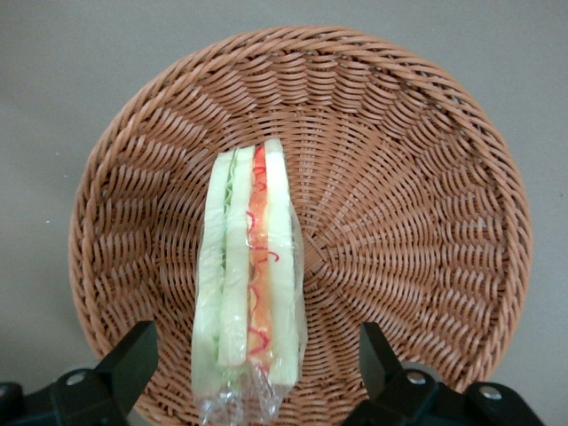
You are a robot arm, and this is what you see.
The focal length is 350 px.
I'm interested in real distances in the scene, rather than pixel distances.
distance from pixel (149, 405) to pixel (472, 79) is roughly 32.9 centimeters
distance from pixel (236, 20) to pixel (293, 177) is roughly 12.1 centimeters
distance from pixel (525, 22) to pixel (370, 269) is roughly 21.7 centimeters
